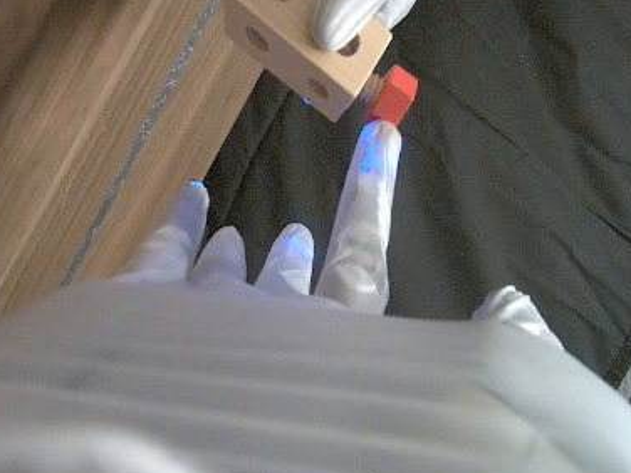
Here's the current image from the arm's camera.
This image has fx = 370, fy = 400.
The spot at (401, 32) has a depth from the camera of 0.635 meters.
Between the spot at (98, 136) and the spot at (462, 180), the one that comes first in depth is the spot at (98, 136).
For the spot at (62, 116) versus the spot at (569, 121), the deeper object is the spot at (569, 121).
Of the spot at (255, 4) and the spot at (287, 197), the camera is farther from the spot at (287, 197).
